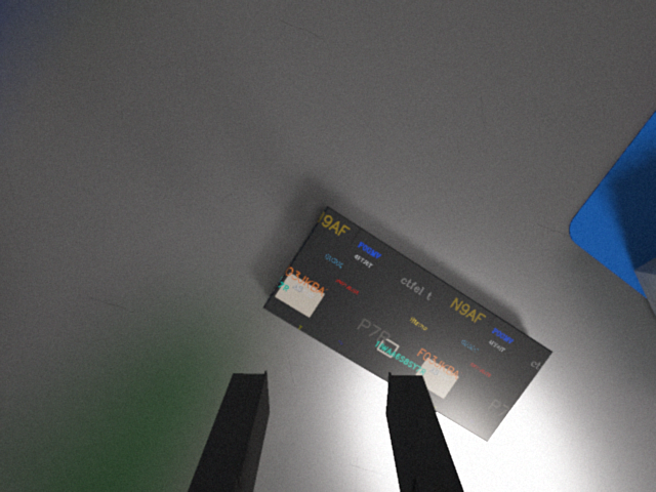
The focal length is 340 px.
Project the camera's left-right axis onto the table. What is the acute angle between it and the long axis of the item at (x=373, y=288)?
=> Around 33 degrees
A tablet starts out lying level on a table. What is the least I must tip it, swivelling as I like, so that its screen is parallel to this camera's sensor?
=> Around 7 degrees
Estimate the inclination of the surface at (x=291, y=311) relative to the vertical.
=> Around 90 degrees
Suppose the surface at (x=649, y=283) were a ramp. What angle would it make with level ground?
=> Around 90 degrees
